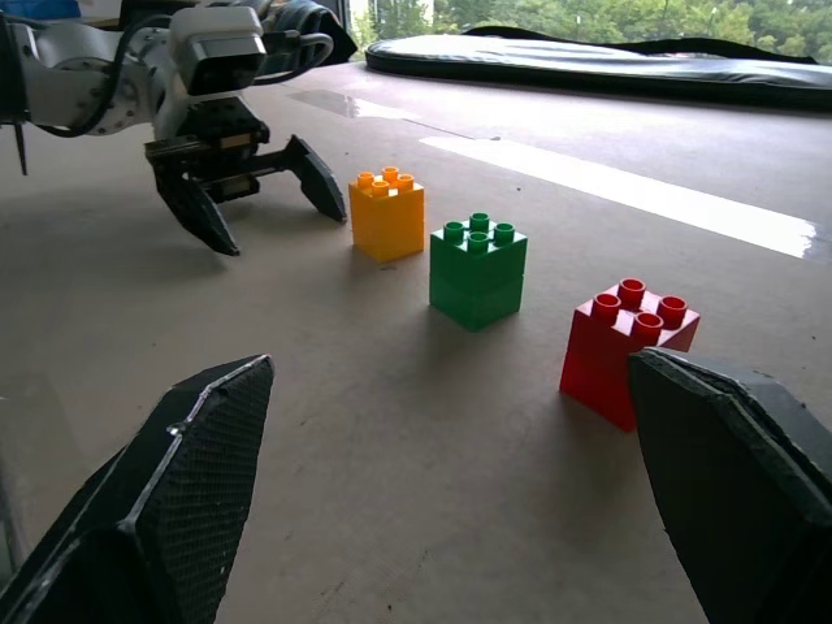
Comparing the yellow cube at x=386, y=216 with the green cube at x=477, y=272, the nearer to the camera is the green cube.
For the yellow cube at x=386, y=216, the width is 1.7 in.
The breadth of the green cube at x=477, y=272 is about 1.7 in.
